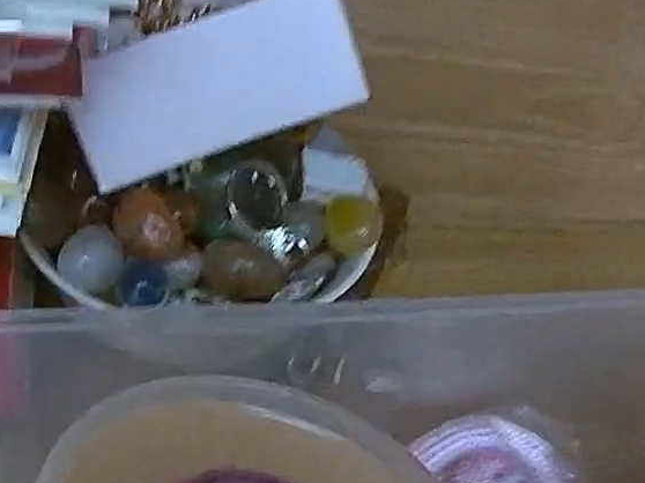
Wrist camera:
If the robot was trying to centre the white box at 222,80, did its aim overshoot to the right?

yes

If the image were cropped to keep only x < width / 2, would the part of the white box at 222,80 be cut out?

no

